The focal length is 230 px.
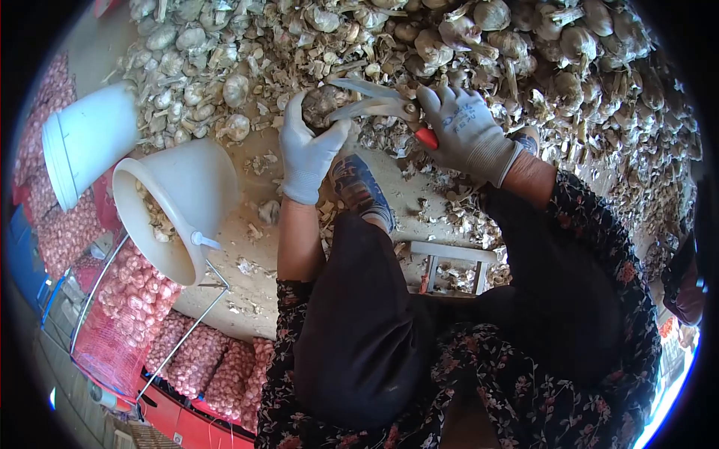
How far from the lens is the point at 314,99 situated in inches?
9.47

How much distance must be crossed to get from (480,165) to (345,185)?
29.5 centimetres

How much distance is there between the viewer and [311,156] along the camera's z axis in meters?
0.255

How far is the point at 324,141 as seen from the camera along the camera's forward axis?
253 mm

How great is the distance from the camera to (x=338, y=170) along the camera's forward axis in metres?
0.460

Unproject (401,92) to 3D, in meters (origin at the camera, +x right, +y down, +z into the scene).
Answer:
(0.073, -0.245, 0.345)

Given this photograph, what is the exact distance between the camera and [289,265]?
1.013 feet

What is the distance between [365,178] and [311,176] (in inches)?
7.80

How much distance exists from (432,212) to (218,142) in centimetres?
56.3

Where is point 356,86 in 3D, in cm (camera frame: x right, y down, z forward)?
(-0.4, -17.6, 23.7)

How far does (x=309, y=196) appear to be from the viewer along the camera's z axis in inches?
11.42

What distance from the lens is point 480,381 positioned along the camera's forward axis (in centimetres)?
14.5

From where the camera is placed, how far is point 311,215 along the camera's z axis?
30.6 centimetres

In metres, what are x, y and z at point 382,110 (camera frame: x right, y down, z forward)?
(0.026, -0.143, 0.242)

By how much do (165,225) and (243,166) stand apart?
0.243 m

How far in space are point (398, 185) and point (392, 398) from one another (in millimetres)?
429

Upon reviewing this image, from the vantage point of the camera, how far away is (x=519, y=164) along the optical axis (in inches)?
8.03

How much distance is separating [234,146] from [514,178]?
0.562 meters
